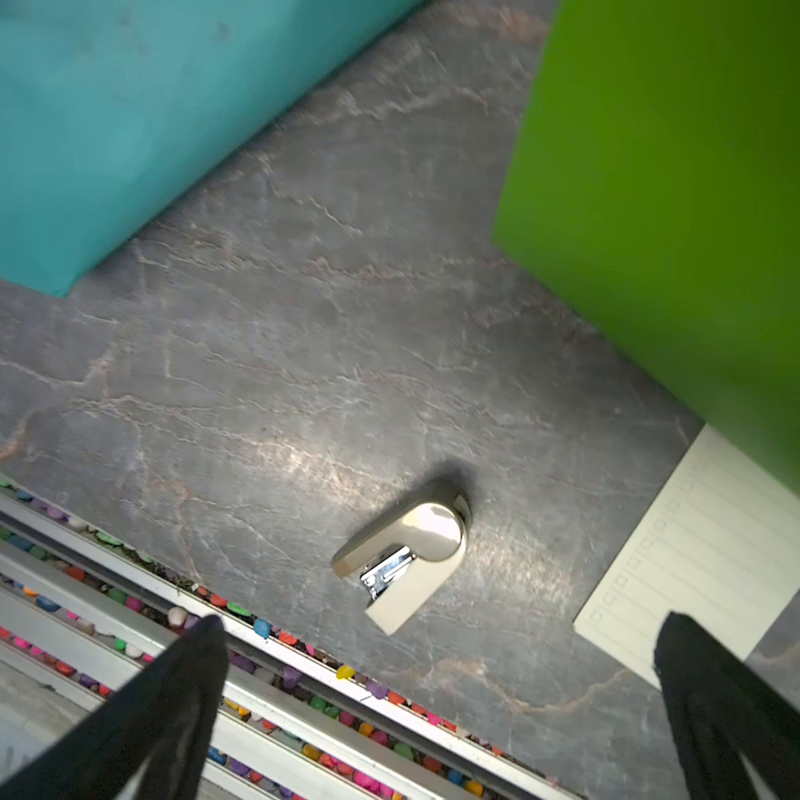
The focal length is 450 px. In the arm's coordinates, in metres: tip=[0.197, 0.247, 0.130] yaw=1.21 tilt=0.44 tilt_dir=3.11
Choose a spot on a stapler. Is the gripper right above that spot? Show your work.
Stapler: at (405, 554)
Where the gripper would land: (482, 490)
Offset right in the picture ≈ -0.034 m
Offset up in the picture ≈ -0.023 m
Picture right, in the arm's axes = (cos(yaw), sin(yaw)) = (cos(1.21), sin(1.21)) = (0.353, 0.936)
Picture up, in the arm's axes = (-sin(yaw), cos(yaw)) = (-0.936, 0.353)
Move = offset right * picture right + offset up * picture up = -0.034 * (0.353, 0.936) + (-0.023) * (-0.936, 0.353) = (0.010, -0.040) m
Goal = tip + move = (0.197, 0.247) + (0.010, -0.040) = (0.207, 0.207) m
Length of the move = sqrt(0.010^2 + (-0.040)^2) = 0.041 m
Lined up (within 0.02 m)? 0.041 >= 0.02, so no
